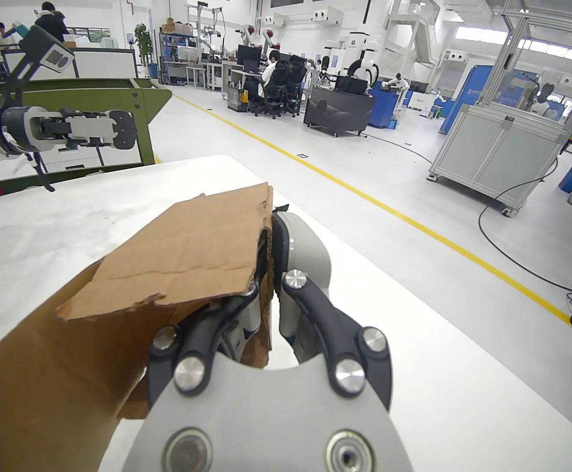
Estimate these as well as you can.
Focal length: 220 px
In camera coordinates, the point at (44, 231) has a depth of 0.36 meters.
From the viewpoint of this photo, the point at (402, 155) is 3.39 meters away.
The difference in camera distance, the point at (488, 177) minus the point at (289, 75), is -1.80 meters.
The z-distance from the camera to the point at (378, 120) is 4.83 meters.
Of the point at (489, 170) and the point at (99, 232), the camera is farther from the point at (489, 170).
